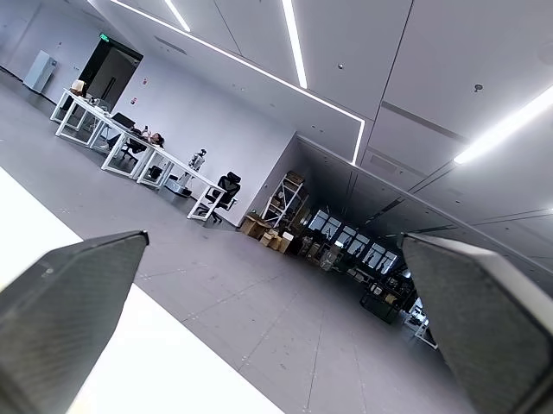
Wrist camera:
So how far away from us is point (141,385) in this picture?
1) 177 cm
2) 56 cm
3) 32 cm
4) 100 cm
3) 32 cm
In terms of distance to the camera, which is greater: point (183,379) or point (512,68)?
1) point (512,68)
2) point (183,379)
1) point (512,68)
Is point (165,354) further back in the scene than point (519,350)?
1) Yes
2) No
1) Yes
Which is the far one, point (162,354) or point (473,265)?
1) point (162,354)
2) point (473,265)
1) point (162,354)
